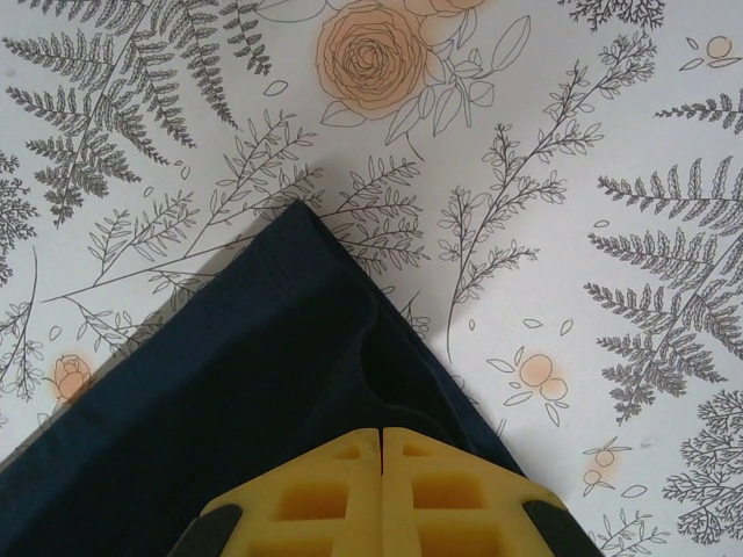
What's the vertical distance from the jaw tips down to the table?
79 mm.
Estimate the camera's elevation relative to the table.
167 mm.
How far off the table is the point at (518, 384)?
0 mm.
